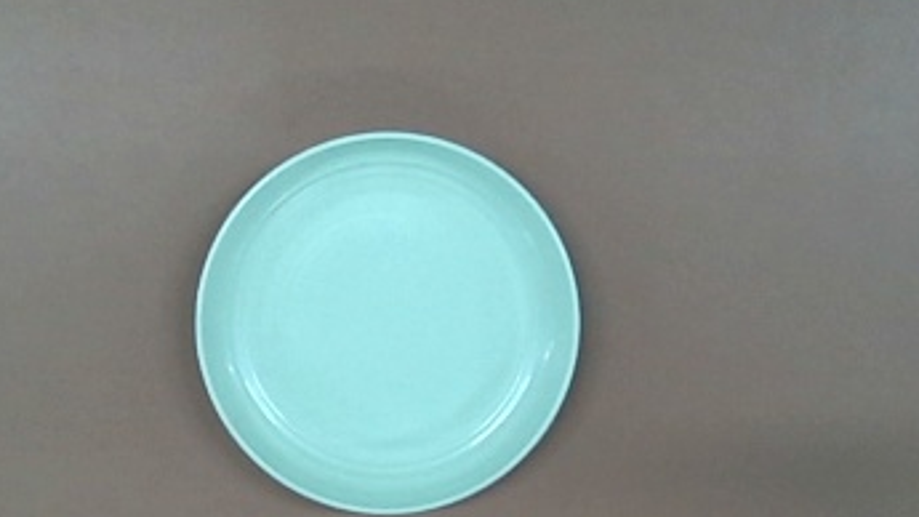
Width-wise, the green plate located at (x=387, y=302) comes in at 199 millimetres.
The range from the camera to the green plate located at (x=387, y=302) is 552 millimetres.
